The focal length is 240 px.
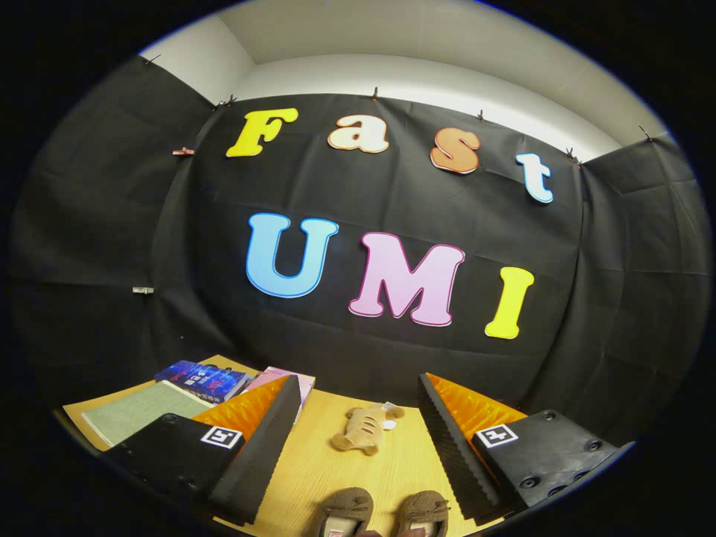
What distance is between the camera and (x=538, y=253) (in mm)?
798

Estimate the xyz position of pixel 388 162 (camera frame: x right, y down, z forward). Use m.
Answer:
(0.117, -0.475, 0.865)

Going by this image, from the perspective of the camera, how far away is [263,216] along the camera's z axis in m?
0.882

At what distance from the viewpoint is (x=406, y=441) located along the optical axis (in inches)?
18.97

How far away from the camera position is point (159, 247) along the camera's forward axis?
87.5 cm

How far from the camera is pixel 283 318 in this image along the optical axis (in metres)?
0.845

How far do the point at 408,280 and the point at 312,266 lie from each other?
1.095 feet

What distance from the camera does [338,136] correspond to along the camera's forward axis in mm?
898

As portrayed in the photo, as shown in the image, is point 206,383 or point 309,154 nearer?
point 206,383

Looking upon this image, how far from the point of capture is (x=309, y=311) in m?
0.836

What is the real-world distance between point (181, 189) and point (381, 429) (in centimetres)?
141.3

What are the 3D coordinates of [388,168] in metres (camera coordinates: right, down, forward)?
(0.113, -0.442, 0.863)

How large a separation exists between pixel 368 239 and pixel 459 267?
338 millimetres

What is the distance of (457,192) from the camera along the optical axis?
84.0 cm

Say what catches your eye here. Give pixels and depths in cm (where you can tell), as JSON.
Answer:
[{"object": "dark blue book", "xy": [204, 380], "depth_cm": 53.4}, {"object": "pink book", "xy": [305, 382], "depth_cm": 63.4}, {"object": "green book", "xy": [137, 419]}, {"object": "small tan plush toy", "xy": [365, 430], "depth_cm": 46.2}]

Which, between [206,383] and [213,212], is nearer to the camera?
[206,383]

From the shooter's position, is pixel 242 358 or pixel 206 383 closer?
pixel 206 383

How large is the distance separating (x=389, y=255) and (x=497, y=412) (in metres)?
0.761
